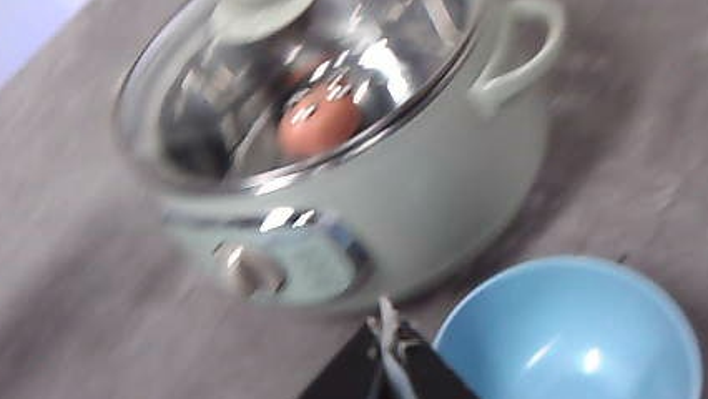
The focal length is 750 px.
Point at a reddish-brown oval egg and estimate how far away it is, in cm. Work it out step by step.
Position in the image: (319, 122)
Edge pixels: (286, 152), (350, 95)
Apparent size = sqrt((350 - 286)^2 + (152 - 95)^2) = 86 px
True size: about 5.5 cm
Distance = focal length * true size / apparent size = 750 * 5.5 / 86 = 48.0 cm
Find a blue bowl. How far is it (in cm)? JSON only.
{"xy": [575, 346], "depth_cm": 38.1}
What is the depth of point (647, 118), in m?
0.48
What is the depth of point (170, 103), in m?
0.49
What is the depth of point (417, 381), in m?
0.10
